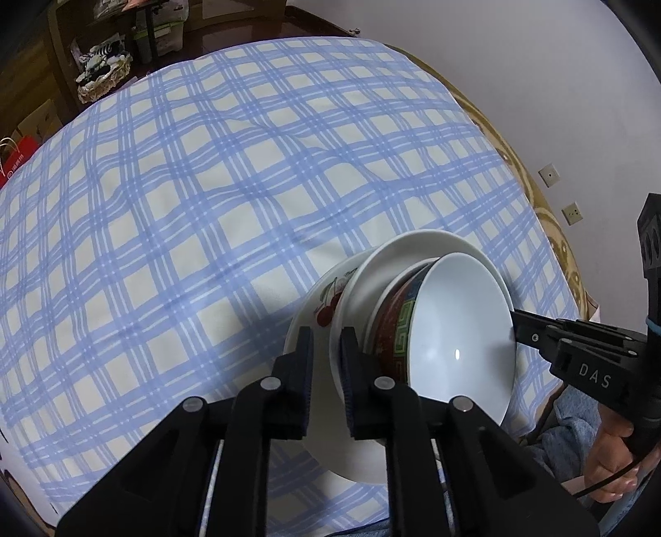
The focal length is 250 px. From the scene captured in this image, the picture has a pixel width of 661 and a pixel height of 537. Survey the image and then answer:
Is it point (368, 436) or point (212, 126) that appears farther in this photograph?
point (212, 126)

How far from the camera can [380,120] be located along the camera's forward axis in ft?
0.857

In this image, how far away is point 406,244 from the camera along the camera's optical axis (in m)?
0.143

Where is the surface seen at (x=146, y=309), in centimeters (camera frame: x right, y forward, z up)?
(-14.1, 16.0, -3.1)

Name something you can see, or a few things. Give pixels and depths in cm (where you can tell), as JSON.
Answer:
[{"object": "plain white plate", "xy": [384, 269], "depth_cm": 14.4}, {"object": "basket", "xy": [103, 81]}]

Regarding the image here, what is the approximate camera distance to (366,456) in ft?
0.477

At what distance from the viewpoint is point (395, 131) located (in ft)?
0.856

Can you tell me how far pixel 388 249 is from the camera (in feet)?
0.455

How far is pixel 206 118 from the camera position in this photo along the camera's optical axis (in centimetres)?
21.3

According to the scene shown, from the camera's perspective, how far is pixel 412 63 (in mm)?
354

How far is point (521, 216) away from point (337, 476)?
1.275ft

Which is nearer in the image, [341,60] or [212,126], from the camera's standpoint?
[212,126]

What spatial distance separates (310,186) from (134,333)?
7.48 inches

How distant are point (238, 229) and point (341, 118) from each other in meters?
0.173

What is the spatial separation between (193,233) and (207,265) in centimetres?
3.0

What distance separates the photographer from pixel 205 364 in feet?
0.535

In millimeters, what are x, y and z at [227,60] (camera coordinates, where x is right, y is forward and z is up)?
(-141, 249, 296)

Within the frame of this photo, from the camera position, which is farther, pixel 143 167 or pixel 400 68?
pixel 400 68
